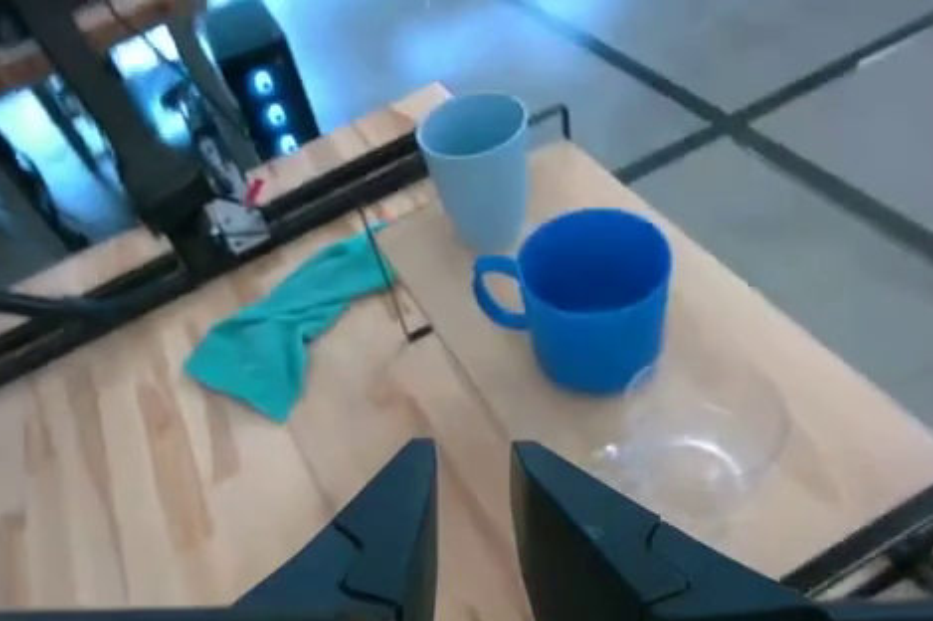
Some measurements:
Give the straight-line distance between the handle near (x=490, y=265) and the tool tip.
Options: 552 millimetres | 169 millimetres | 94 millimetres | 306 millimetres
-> 306 millimetres
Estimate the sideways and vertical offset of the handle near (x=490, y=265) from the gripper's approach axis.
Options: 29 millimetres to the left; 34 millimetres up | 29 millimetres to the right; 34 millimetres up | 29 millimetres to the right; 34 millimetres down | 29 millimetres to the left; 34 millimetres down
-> 29 millimetres to the right; 34 millimetres down
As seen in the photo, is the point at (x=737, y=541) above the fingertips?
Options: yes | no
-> no
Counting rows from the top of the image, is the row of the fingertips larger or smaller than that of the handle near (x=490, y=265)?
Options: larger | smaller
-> larger
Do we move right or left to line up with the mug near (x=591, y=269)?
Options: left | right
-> right
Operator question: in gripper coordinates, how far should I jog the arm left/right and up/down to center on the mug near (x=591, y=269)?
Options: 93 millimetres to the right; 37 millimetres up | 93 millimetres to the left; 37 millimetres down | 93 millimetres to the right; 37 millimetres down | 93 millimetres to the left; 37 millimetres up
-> 93 millimetres to the right; 37 millimetres down
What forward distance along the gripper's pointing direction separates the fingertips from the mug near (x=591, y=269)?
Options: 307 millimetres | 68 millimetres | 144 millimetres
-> 307 millimetres
